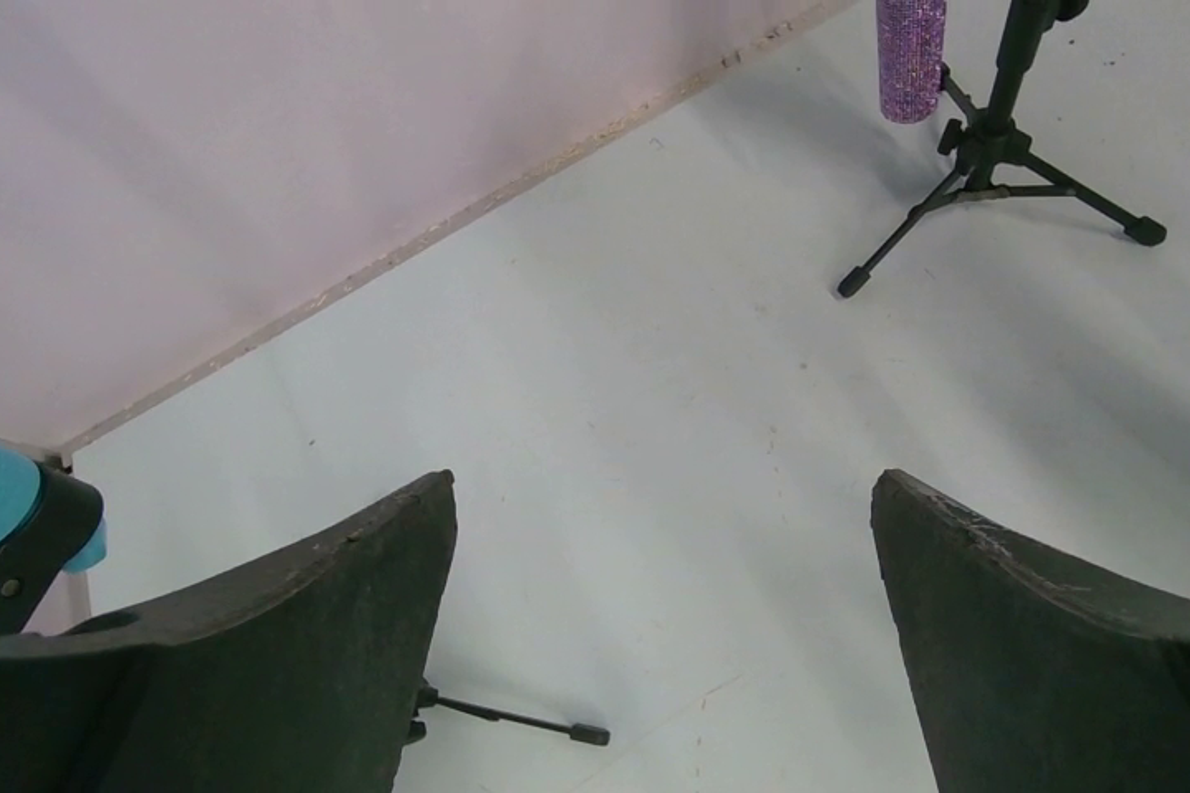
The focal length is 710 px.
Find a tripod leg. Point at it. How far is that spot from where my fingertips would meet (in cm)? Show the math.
Where the fingertips would meet: pixel (663, 488), depth: about 14.9 cm
Tripod leg: pixel (1146, 230), depth: about 43.5 cm
Forward = object depth - fingertip depth = 43.5 - 14.9 = 28.6 cm
Right of the fingertips: about 29.5 cm
Down from the fingertips: about -12.2 cm
Total distance = sqrt(forward^2 + right^2 + down^2) = sqrt(28.6^2 + 29.5^2 + (-12.2)^2) = 42.9 cm
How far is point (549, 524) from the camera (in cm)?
45.8
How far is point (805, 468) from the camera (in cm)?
43.9
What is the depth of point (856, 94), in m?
0.534
